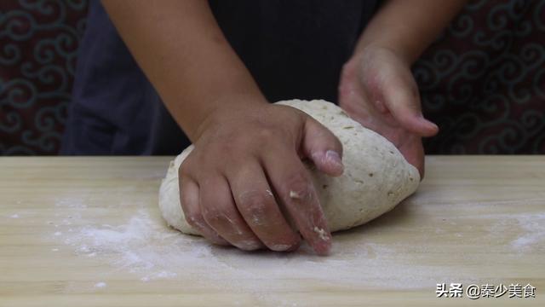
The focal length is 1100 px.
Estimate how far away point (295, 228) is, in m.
0.918
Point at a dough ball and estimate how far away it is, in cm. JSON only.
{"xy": [335, 194], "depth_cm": 97.9}
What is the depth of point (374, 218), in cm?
100.7
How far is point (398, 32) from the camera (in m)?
1.178
